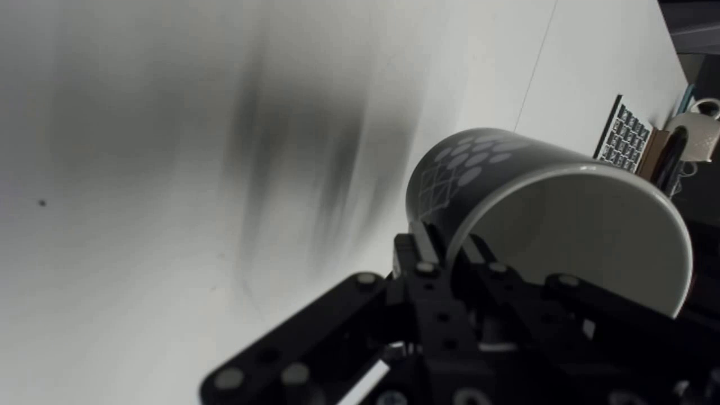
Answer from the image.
* **the keyboard at column 624, row 138 distance from lens (centimetres):** 67.1
* **the cup at column 489, row 163 depth from viewpoint (centimetres):** 15.9
* **the white mug at column 695, row 133 depth estimate (centimetres):** 88.9
